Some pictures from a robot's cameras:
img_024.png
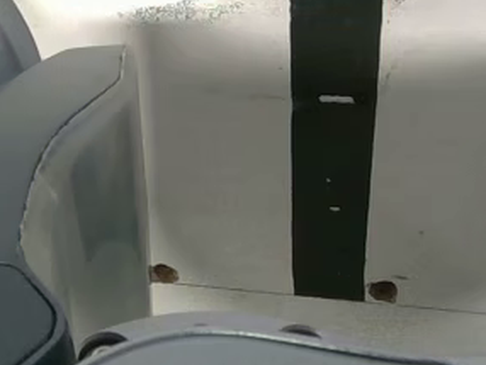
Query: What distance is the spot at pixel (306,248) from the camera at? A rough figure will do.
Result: 0.20 m
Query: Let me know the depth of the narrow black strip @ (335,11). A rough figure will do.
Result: 0.15 m
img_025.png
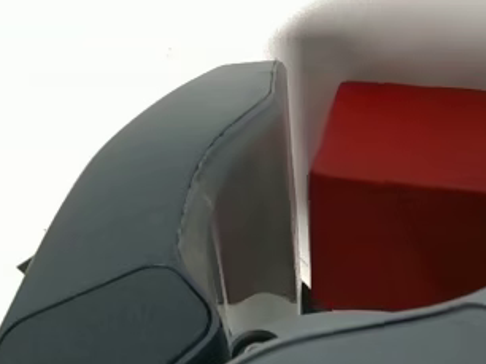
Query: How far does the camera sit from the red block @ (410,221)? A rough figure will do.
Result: 0.12 m
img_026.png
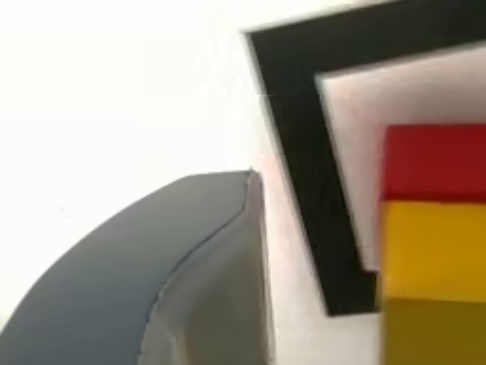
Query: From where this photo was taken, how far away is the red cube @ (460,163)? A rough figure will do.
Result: 0.20 m
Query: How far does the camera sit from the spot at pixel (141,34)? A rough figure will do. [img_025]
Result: 0.16 m
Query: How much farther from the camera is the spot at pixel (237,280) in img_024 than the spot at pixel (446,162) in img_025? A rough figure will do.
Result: 0.09 m
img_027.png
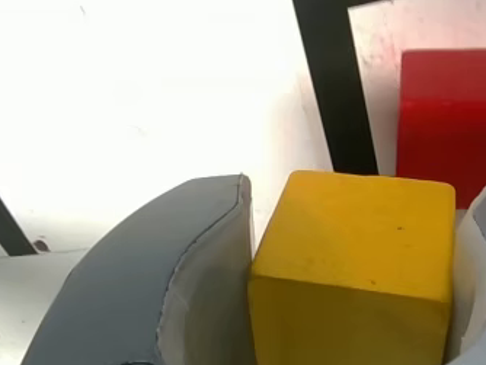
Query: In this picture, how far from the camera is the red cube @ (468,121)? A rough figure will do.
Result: 0.17 m
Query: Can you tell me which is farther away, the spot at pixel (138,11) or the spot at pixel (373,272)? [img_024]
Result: the spot at pixel (373,272)
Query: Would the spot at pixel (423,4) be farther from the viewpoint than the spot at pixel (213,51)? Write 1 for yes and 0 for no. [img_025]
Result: 0
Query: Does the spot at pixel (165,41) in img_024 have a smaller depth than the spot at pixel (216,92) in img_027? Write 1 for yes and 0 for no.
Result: 1
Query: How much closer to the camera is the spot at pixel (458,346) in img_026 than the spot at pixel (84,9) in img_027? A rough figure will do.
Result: 0.06 m
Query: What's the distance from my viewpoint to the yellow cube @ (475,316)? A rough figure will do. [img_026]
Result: 0.15 m
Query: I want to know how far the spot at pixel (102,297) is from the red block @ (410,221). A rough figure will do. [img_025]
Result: 0.07 m
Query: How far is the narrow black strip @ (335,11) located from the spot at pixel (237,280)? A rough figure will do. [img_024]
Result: 0.09 m
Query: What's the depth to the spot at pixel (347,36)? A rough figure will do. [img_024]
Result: 0.16 m
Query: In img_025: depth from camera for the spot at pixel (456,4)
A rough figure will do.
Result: 0.13 m
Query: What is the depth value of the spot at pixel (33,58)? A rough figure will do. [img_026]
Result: 0.23 m
